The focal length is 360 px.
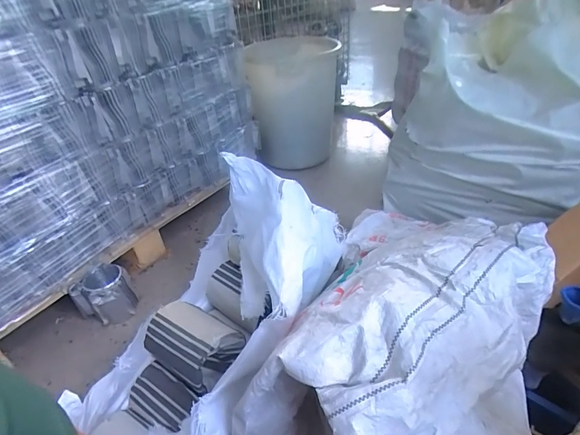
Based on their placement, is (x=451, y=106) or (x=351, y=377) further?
(x=451, y=106)

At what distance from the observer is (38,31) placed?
2.613 feet

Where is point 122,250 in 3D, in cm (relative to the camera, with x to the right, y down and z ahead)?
(-48.7, 9.5, 105.3)

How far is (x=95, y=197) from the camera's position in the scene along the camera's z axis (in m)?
0.952

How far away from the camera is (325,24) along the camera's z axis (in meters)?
1.685

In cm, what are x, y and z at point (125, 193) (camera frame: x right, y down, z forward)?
(-46.3, -6.8, 101.6)

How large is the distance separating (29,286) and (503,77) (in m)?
1.297

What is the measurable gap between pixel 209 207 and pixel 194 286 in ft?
1.427

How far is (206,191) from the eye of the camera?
4.039ft

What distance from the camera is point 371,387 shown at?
0.410 metres

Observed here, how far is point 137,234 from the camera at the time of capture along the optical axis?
42.39 inches

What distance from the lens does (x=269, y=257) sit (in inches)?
25.42

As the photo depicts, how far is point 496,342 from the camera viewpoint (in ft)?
1.605

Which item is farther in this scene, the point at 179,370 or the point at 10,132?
the point at 10,132

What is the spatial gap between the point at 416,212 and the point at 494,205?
8.68 inches

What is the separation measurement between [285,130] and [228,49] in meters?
0.433

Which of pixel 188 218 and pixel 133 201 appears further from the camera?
pixel 188 218

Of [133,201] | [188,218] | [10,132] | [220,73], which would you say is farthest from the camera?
[188,218]

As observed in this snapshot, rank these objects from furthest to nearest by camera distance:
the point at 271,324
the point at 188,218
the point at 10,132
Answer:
the point at 188,218
the point at 10,132
the point at 271,324

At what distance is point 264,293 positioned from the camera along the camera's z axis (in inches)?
29.14

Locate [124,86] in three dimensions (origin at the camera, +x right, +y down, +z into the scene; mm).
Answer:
(-438, -348, 958)

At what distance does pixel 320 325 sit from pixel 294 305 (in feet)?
0.411

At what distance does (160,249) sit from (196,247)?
0.113 meters
